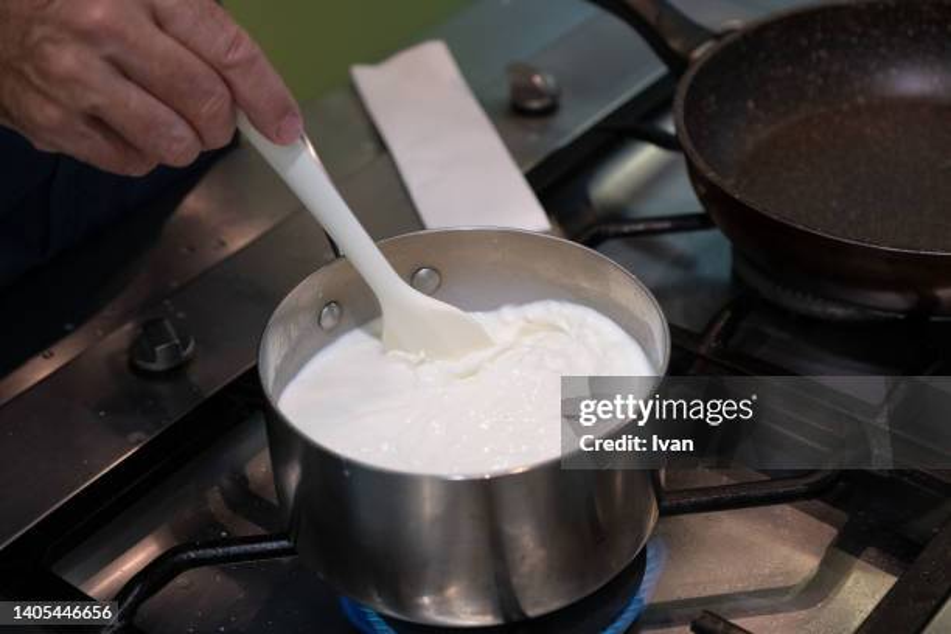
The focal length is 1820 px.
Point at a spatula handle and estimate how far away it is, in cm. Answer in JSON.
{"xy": [325, 205], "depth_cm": 78.3}
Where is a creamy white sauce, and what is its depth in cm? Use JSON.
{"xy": [459, 392], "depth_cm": 77.9}
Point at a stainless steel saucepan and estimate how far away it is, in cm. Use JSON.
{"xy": [456, 515], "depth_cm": 68.0}
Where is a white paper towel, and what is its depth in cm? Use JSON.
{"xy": [445, 142], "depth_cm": 102.3}
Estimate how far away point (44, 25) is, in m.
0.758
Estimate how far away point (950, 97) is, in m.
1.026
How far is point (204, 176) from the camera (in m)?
1.039
